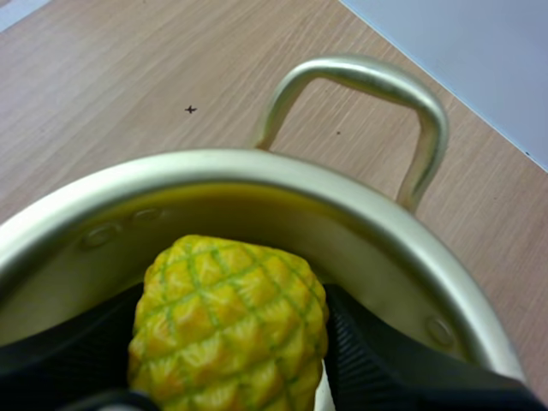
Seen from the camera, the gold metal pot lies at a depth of nine centimetres.
